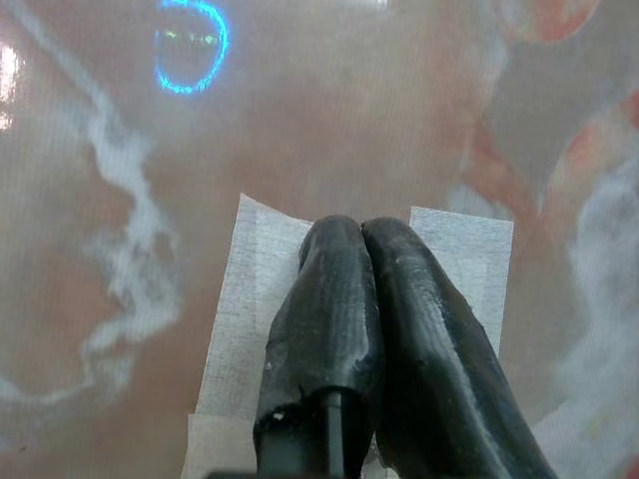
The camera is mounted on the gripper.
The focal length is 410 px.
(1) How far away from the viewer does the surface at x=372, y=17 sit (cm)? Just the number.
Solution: 11.4
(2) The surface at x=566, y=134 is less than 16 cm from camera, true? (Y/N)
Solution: Y
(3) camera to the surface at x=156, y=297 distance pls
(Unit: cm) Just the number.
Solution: 10.8
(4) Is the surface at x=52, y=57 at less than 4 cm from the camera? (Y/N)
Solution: N
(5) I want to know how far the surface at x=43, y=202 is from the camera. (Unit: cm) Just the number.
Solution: 10.1
